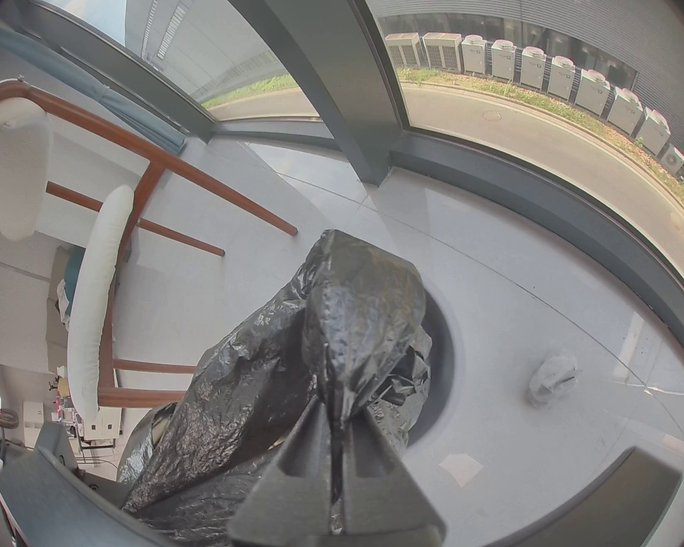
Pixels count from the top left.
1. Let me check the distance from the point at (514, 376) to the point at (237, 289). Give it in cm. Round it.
75 cm.
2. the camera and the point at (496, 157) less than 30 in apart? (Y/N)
Y.
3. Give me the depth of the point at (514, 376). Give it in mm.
295 mm.
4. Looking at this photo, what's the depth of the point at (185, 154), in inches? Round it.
59 in.
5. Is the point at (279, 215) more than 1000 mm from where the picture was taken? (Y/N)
N.
